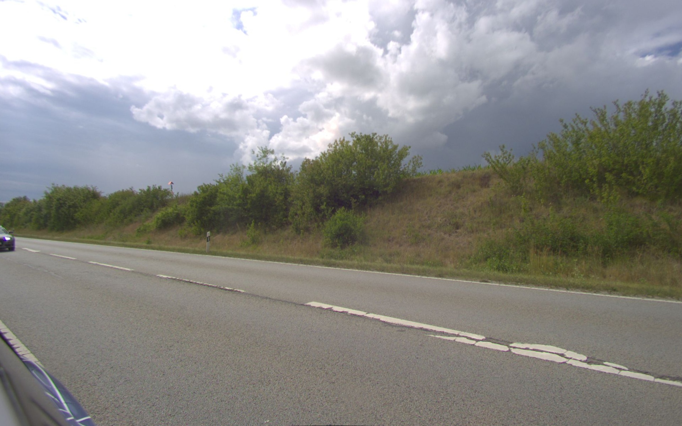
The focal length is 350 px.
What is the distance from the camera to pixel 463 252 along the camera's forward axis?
12.0 meters

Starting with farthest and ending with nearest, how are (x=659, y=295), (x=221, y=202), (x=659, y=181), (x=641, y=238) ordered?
(x=221, y=202) > (x=659, y=181) > (x=641, y=238) > (x=659, y=295)

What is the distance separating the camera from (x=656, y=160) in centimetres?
1262

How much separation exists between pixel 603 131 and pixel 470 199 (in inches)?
202

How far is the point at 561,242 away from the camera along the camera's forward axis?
34.9 ft

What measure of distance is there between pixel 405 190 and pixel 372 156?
8.75 feet

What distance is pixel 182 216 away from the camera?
28.7m

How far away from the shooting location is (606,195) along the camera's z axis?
1191 cm

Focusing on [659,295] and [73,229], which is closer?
[659,295]

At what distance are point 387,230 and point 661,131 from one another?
9674mm

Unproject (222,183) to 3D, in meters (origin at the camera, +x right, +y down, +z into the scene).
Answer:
(-9.59, -2.31, 30.11)

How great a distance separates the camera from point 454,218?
47.2 ft

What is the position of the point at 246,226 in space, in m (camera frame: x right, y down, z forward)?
(-5.74, 0.92, 22.85)

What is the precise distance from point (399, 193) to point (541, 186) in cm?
690

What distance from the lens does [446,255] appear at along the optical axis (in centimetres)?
1223

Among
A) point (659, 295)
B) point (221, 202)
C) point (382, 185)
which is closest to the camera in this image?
point (659, 295)

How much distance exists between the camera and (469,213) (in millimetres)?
14218

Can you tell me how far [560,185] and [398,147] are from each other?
26.0ft

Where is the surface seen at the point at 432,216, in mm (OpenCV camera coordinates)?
(4141, 189, 15154)

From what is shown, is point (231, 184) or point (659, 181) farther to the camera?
point (231, 184)

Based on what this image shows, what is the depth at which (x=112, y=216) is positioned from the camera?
38616mm

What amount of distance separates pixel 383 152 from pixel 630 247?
42.5 feet

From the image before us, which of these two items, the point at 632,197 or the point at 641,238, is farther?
the point at 632,197
